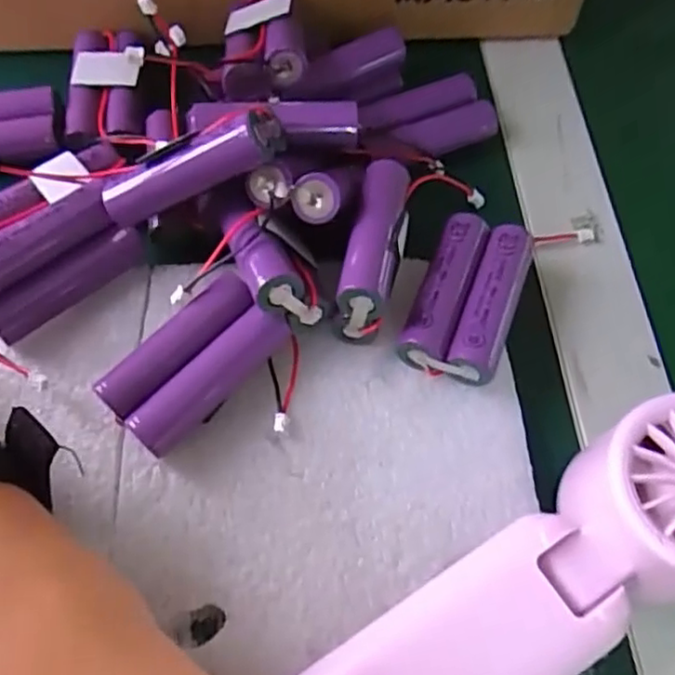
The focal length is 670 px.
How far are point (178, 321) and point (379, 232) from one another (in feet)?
0.265

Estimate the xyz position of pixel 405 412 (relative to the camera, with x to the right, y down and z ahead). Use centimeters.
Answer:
(2.5, 2.8, 24.9)

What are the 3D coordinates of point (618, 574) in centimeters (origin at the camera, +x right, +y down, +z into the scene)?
(8.3, 7.0, 20.1)

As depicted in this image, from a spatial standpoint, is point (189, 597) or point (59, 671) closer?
point (59, 671)

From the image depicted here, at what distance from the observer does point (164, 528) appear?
228 mm

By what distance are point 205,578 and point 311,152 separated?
0.169 m

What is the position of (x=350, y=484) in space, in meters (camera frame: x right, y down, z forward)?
(0.005, 0.052, 0.237)

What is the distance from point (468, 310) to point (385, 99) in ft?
0.406

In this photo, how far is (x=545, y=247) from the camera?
297 mm

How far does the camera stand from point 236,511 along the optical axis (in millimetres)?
231

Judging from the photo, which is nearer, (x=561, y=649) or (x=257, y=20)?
(x=561, y=649)

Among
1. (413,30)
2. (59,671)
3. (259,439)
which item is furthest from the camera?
(413,30)

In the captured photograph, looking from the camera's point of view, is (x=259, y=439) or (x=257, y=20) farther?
(x=257, y=20)

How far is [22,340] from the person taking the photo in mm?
252

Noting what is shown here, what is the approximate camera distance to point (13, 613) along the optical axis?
0.491ft

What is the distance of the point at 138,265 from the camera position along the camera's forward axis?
0.904 feet

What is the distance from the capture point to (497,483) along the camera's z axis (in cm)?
23.7

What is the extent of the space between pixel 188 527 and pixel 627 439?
14.4cm

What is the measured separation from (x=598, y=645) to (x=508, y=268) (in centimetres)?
13.1

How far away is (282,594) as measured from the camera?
21.9 centimetres

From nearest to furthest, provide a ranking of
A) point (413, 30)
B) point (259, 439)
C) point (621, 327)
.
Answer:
point (259, 439), point (621, 327), point (413, 30)

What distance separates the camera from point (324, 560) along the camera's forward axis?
0.226 meters

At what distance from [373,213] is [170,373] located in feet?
0.307
